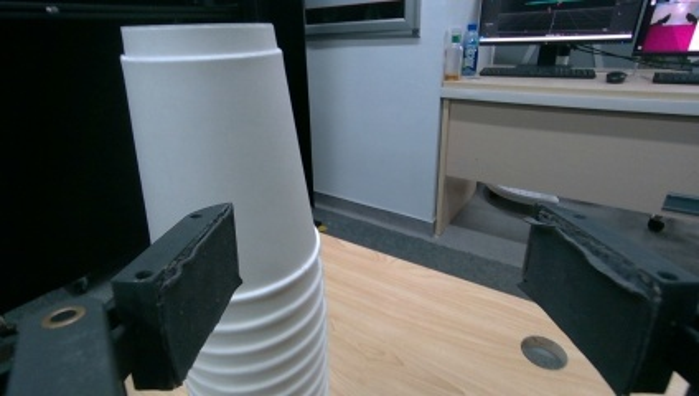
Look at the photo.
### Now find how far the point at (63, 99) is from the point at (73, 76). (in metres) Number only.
0.078

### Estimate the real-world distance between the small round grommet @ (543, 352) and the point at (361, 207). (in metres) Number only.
1.595

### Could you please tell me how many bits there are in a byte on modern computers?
Eight bits

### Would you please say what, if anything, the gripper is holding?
The gripper is open and isn't holding anything.

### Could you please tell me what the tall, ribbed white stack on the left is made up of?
Upside-down white cups

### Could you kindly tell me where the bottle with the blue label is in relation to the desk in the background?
It is standing on top of the desk, near its left end.

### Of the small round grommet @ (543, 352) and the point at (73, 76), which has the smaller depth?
small round grommet @ (543, 352)

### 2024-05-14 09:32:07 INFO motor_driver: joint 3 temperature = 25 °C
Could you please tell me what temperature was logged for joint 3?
25 °C

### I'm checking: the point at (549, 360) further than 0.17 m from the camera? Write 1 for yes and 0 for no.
1

